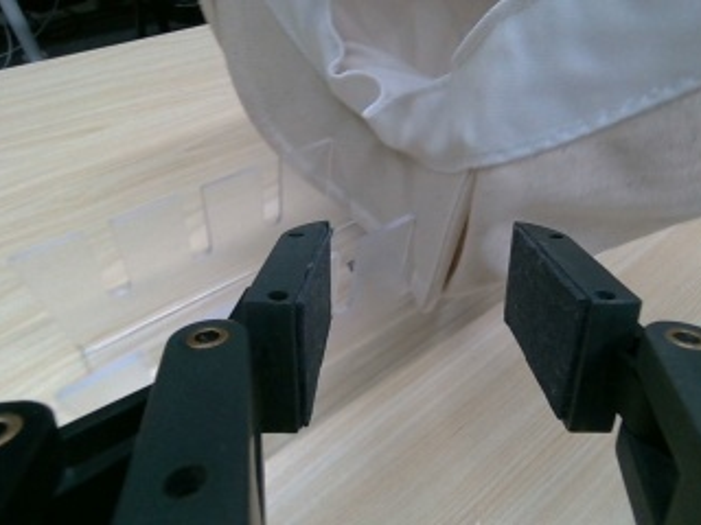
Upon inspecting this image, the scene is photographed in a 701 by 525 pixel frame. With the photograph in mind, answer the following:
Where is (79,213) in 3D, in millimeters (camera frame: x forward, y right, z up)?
(293, -159, 29)

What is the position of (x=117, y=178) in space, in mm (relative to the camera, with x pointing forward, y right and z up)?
(314, -147, 54)

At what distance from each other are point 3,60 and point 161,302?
5.360 feet

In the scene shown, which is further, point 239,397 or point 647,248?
point 647,248

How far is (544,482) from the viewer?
198 mm

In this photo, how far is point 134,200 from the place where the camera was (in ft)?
0.987

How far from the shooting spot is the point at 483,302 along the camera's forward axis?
0.257 metres

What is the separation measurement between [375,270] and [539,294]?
0.121 meters

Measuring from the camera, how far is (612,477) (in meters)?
0.199

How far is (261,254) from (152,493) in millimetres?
215

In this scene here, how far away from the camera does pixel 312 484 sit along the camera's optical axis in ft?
0.651

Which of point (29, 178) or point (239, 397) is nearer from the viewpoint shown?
point (239, 397)

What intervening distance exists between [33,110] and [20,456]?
14.82 inches

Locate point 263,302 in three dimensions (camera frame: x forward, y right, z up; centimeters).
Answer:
(8.0, -1.4, -0.7)

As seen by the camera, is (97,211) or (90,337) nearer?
(90,337)

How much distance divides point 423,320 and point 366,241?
0.075m

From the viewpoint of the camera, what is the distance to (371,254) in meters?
0.203

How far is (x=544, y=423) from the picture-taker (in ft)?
0.705

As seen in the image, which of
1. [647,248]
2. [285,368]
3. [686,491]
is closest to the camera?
[686,491]

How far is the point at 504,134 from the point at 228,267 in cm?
16.3

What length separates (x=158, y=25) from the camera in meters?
1.172

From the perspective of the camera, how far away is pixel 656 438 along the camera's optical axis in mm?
69

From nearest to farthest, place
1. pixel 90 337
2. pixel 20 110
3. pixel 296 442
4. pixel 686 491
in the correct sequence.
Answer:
pixel 686 491, pixel 296 442, pixel 90 337, pixel 20 110
